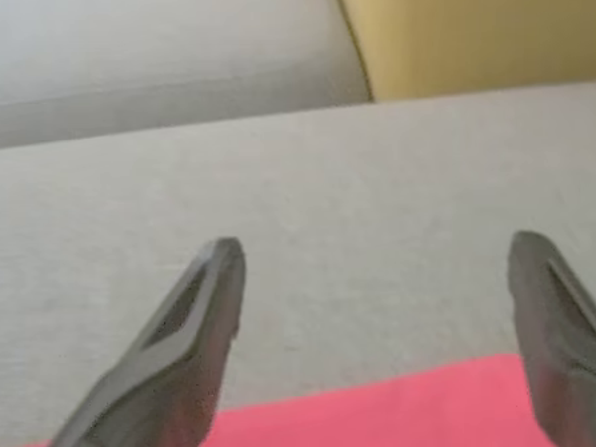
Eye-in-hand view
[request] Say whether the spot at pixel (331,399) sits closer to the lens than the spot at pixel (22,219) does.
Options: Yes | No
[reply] Yes
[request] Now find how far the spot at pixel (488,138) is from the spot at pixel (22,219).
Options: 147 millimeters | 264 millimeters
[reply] 264 millimeters
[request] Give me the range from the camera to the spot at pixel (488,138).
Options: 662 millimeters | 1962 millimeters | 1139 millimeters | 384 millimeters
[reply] 384 millimeters
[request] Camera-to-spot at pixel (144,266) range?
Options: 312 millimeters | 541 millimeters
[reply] 312 millimeters
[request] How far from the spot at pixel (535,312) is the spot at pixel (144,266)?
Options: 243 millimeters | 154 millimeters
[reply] 243 millimeters
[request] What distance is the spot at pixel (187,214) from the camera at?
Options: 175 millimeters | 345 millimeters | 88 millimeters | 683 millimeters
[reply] 345 millimeters
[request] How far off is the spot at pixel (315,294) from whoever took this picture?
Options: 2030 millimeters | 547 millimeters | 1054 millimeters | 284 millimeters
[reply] 284 millimeters
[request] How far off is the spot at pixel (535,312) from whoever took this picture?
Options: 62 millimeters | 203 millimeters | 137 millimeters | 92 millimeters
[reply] 92 millimeters
